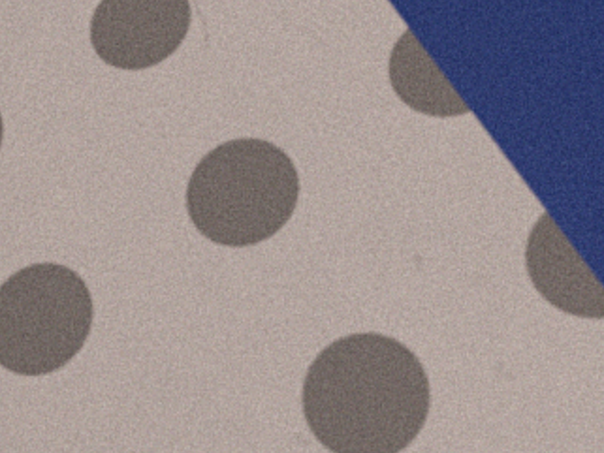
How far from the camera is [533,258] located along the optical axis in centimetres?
16.7

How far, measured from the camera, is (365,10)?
18.9cm

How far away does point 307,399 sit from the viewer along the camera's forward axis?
6.56 inches

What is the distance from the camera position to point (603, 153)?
172 mm

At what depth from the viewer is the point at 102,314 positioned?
18.0 centimetres

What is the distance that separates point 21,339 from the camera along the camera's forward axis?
18.1 centimetres

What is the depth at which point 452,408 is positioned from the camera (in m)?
0.161

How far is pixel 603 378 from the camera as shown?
0.158 m
